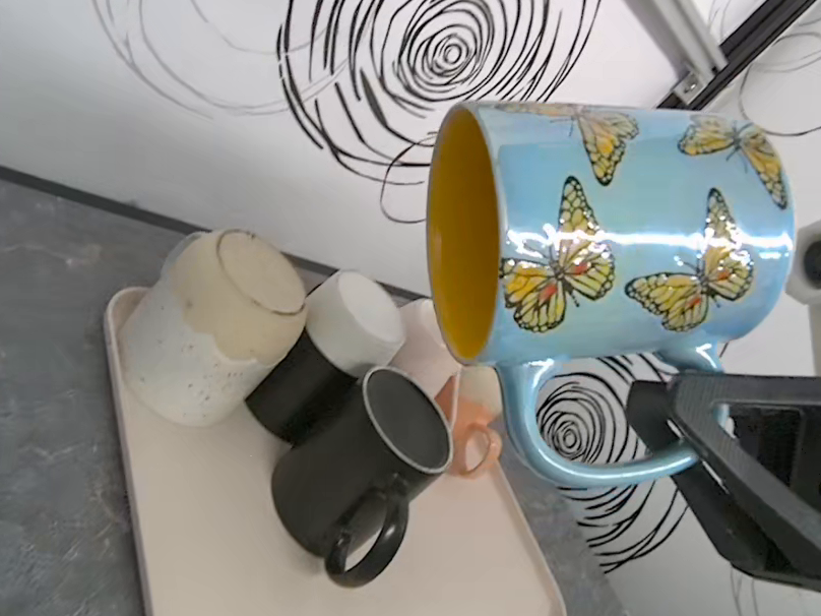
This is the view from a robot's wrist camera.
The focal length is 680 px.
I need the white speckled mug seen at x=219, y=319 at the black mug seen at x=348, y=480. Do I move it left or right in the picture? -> Right.
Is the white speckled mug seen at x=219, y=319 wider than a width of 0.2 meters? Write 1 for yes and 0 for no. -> 0
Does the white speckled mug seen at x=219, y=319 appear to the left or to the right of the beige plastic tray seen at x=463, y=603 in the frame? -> Left.
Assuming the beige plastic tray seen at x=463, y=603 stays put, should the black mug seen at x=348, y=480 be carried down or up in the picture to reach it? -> Down.
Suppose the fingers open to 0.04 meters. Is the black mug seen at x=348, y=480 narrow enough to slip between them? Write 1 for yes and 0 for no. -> 0
